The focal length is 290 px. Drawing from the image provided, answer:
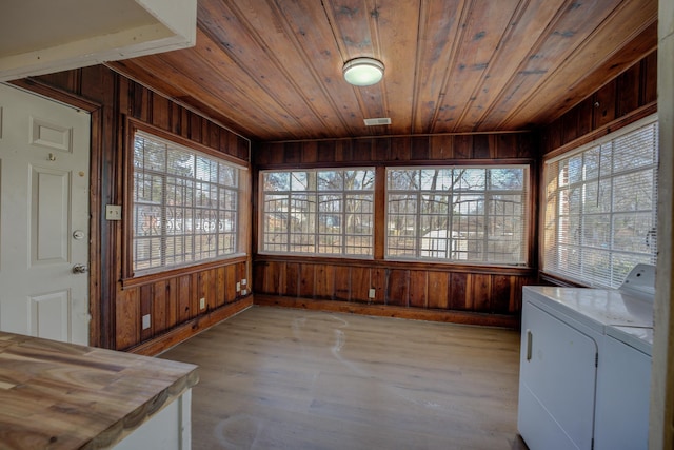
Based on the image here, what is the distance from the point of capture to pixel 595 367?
3.96ft

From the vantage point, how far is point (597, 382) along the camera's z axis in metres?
1.19

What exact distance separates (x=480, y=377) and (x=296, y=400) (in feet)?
5.12

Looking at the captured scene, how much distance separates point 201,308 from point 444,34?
3.50 metres

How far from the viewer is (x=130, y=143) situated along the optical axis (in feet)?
8.03

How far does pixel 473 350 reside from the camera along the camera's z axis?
2.99 m

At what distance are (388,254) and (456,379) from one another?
1.87 meters

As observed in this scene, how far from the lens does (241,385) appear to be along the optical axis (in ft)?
7.52

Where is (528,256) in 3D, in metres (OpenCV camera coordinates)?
(2.38, 0.39, 3.61)

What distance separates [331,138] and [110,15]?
11.2ft

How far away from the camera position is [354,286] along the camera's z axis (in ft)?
13.4

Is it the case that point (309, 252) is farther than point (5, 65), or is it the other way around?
point (309, 252)

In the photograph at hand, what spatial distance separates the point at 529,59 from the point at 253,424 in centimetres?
315

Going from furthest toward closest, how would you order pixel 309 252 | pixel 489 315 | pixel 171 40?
pixel 309 252, pixel 489 315, pixel 171 40

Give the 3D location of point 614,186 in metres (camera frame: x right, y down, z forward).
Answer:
(2.23, -0.31, 2.33)

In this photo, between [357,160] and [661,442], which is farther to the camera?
[357,160]

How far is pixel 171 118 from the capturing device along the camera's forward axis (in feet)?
9.34

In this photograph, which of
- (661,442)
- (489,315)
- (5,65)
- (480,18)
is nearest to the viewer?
(661,442)

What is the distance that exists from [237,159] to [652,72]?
4034 mm

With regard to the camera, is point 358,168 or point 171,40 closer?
point 171,40

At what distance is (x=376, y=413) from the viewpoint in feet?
6.57

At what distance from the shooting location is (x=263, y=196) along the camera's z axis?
445 cm

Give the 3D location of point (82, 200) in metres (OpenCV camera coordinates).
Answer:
(-1.85, -0.18, 2.11)
